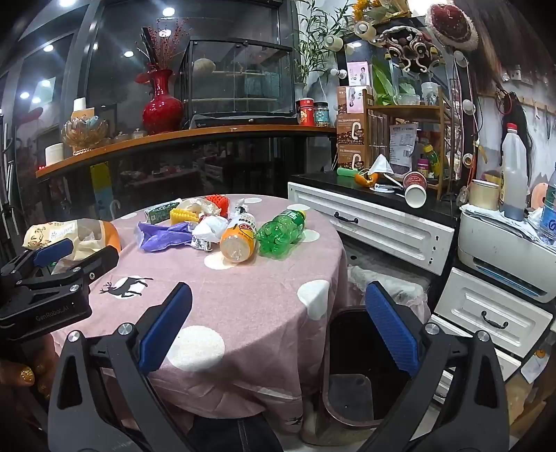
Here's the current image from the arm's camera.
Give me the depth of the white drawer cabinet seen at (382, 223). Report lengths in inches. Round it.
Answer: 25 inches
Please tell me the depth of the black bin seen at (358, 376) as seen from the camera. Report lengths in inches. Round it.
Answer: 19 inches
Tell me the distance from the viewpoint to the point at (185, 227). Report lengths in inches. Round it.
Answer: 17 inches
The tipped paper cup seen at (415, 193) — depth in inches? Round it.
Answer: 19 inches
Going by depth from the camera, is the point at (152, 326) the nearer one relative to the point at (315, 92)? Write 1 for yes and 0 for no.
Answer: 1
